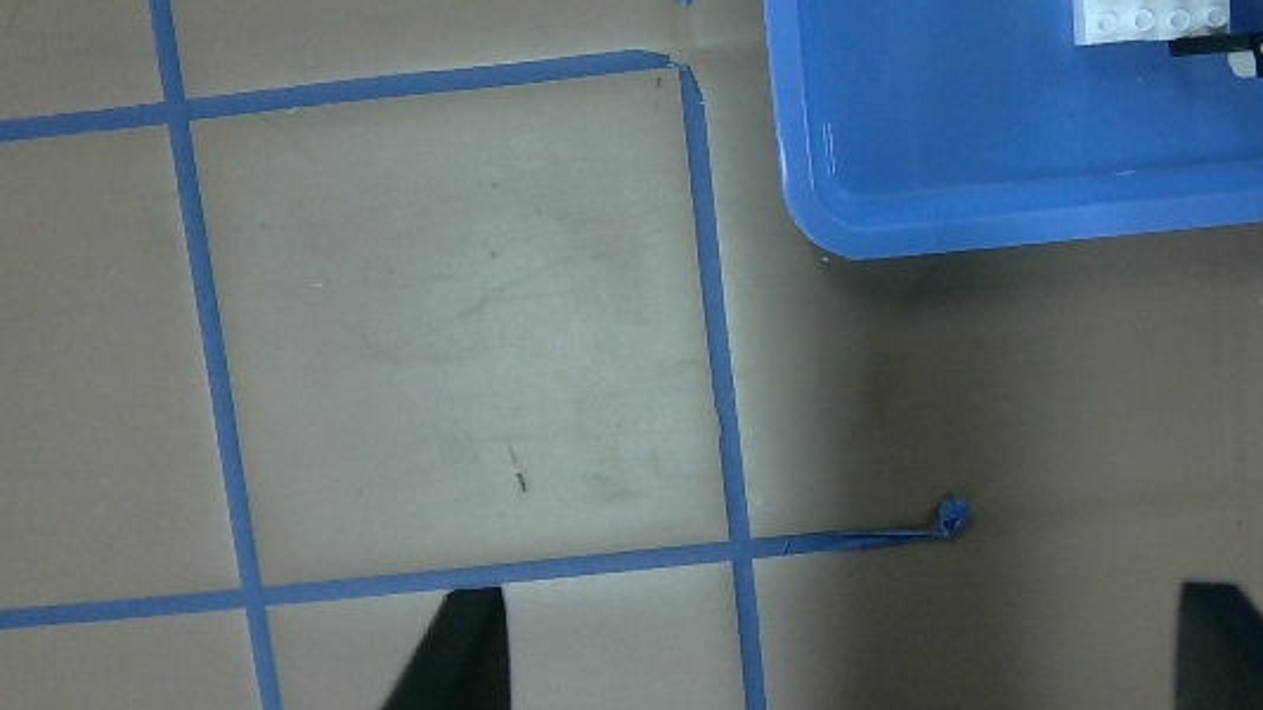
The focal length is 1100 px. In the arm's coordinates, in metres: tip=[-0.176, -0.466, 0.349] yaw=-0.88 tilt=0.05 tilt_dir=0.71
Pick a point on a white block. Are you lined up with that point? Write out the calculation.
White block: at (1131, 3)
Where the gripper would land: (796, 273)
Gap right in the picture ≈ 0.149 m
Gap up in the picture ≈ 0.121 m
Picture right, in the arm's axes = (cos(yaw), sin(yaw)) = (cos(-0.88), sin(-0.88)) = (0.637, -0.771)
Picture up, in the arm's axes = (-sin(yaw), cos(yaw)) = (0.771, 0.637)
Move = gap right × picture right + gap up × picture up = 0.149 × (0.637, -0.771) + 0.121 × (0.771, 0.637) = (0.188, -0.038) m
New position = tip + move = (-0.176, -0.466) + (0.188, -0.038) = (0.012, -0.504) m
Distance to move = √(0.188² + (-0.038)²) = 0.192 m
Lined up (within 0.02 m)? 0.192 ≥ 0.02, so no
